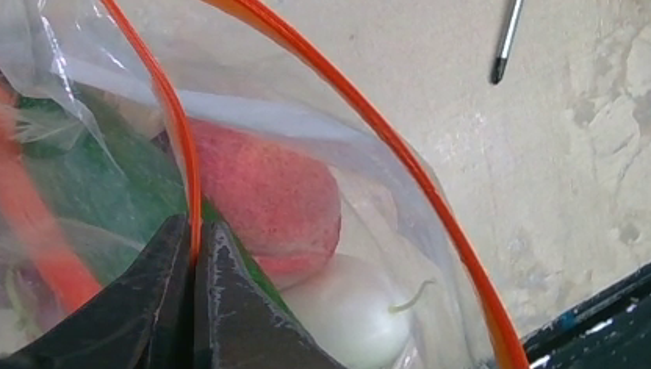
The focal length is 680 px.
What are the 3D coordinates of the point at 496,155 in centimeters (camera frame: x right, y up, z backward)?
(9.6, 1.8, -40.3)

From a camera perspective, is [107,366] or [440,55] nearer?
[107,366]

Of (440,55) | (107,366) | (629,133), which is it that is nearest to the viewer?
(107,366)

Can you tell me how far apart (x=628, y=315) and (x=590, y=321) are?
2.5 centimetres

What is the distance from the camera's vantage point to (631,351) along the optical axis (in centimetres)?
44.7

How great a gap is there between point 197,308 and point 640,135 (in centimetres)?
39.5

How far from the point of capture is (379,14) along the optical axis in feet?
1.204

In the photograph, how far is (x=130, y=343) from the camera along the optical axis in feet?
0.263

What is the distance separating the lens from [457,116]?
39.1cm

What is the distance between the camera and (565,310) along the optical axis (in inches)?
17.09

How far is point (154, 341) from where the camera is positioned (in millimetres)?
81

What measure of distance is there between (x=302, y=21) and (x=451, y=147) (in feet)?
0.367

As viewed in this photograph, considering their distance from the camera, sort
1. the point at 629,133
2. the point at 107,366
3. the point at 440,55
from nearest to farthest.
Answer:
the point at 107,366 < the point at 440,55 < the point at 629,133

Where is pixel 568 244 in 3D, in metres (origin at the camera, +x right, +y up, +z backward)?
(0.141, -0.034, -0.428)

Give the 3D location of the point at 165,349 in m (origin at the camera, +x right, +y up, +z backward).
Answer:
(-0.020, -0.020, -0.081)

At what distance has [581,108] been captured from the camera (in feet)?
1.364

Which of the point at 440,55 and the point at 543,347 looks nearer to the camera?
the point at 440,55

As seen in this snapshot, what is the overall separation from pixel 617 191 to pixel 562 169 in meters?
0.040

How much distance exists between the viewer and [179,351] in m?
0.078

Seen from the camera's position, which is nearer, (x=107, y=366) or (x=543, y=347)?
(x=107, y=366)

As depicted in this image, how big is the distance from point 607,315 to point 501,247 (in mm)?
84

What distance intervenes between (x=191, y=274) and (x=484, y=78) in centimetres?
31.3

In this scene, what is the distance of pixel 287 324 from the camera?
0.089 metres
